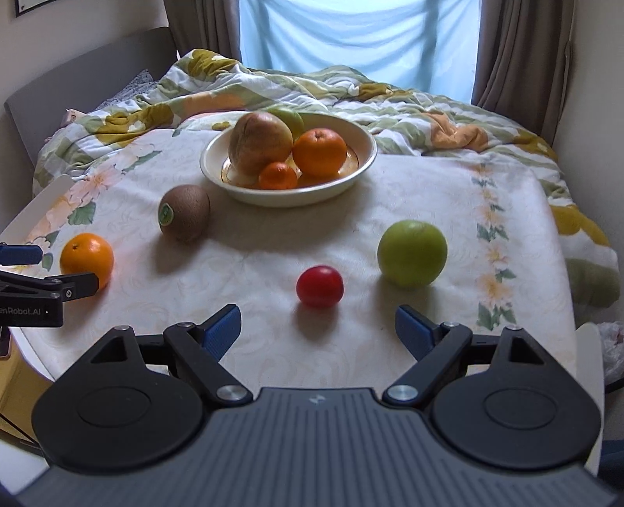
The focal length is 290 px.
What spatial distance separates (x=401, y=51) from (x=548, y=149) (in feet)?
2.82

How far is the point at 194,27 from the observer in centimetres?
120.7

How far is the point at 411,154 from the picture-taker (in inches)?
26.36

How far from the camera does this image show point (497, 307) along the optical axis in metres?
0.19

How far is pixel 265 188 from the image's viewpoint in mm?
263

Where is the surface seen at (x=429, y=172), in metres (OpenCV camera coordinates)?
(0.138, -0.081, 0.328)

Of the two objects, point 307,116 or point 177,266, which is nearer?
point 177,266

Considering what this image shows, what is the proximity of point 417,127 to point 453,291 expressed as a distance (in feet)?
2.09

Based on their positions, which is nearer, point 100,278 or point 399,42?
point 100,278

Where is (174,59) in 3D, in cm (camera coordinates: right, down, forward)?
(-85.9, -109.0, 136.2)

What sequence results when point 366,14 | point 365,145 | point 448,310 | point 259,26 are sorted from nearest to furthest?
point 448,310
point 365,145
point 366,14
point 259,26

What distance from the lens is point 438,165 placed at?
1.136ft

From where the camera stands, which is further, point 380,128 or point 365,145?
point 380,128

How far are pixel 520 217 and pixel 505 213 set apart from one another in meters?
0.02

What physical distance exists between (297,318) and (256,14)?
1.75 metres

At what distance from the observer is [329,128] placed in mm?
369

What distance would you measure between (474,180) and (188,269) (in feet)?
1.09

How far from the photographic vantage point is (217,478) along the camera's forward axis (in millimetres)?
33

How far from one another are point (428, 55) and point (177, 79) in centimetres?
119.2

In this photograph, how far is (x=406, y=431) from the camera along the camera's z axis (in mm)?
44

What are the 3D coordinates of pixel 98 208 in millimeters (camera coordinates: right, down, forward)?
(-283, -40, 301)

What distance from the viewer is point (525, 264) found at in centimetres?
21.9

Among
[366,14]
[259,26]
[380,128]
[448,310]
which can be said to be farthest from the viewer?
[259,26]
